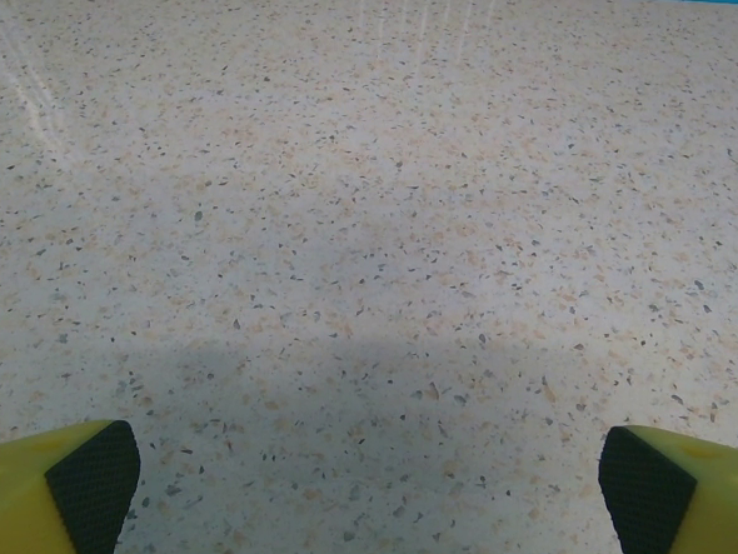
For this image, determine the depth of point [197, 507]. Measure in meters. Maybe 0.142 m.
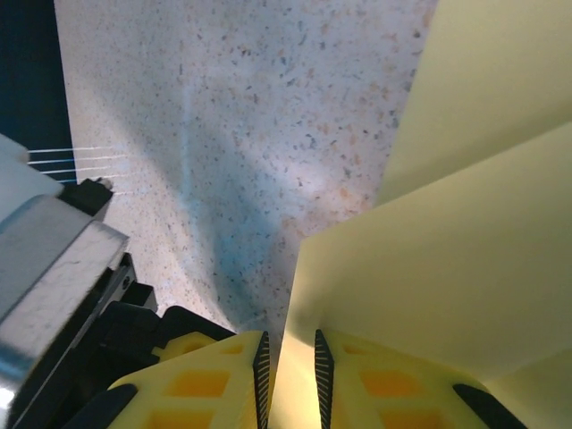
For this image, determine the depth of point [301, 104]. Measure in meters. Maybe 0.115 m.
